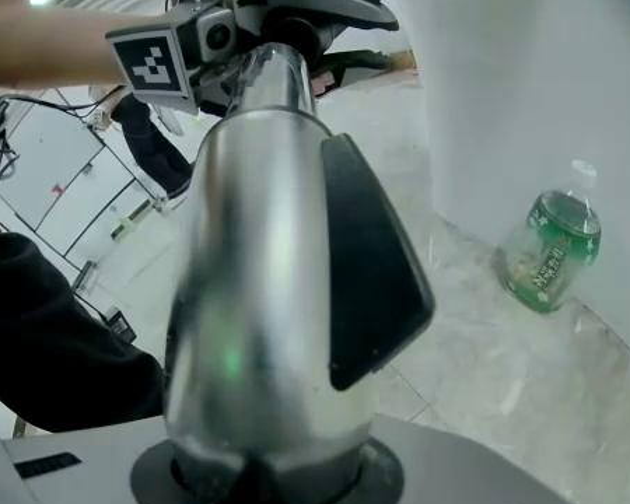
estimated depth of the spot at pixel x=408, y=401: 23.8 cm.
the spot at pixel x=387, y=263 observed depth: 7.2 cm.
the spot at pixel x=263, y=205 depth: 7.4 cm.
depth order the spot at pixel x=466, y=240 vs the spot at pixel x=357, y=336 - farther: The spot at pixel x=466, y=240.
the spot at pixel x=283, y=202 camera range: 7.5 cm.
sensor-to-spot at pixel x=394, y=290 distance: 7.0 cm.
